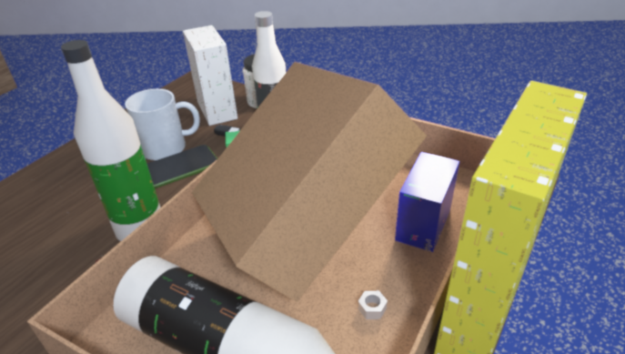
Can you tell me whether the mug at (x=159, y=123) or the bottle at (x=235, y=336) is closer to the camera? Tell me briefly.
Looks like the bottle.
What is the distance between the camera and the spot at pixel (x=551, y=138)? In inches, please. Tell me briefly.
That's 17.3 inches.
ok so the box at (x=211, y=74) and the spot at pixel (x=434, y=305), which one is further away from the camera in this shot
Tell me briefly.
The box at (x=211, y=74) lies farther out.
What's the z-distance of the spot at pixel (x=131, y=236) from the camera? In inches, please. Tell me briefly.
The camera is 26.1 inches from the spot at pixel (x=131, y=236).
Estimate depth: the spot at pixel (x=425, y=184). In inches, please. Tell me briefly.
I'd estimate 27.0 inches.
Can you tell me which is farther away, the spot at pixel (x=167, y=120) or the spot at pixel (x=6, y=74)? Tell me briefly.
The spot at pixel (x=6, y=74) lies farther out.
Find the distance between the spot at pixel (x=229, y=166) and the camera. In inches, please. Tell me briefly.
Close to 27.0 inches.
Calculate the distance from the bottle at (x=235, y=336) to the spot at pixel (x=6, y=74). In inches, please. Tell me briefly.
98.0 inches
